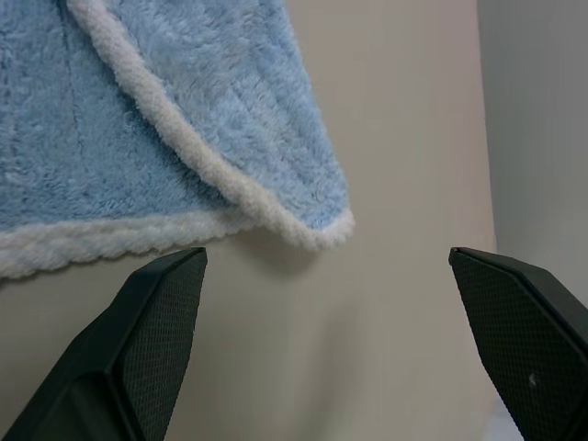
Prompt: Is the spot at [73, 70] less than 40 mm from the camera?
a: No
b: Yes
Response: a

Prompt: Say which is more distant from the camera: the spot at [322, 143] or the spot at [229, 73].
a: the spot at [229, 73]
b: the spot at [322, 143]
Response: b

Prompt: Tell me which of the spot at [156, 273] and the spot at [310, 265] is more distant from the lens.
a: the spot at [156, 273]
b: the spot at [310, 265]
Response: b

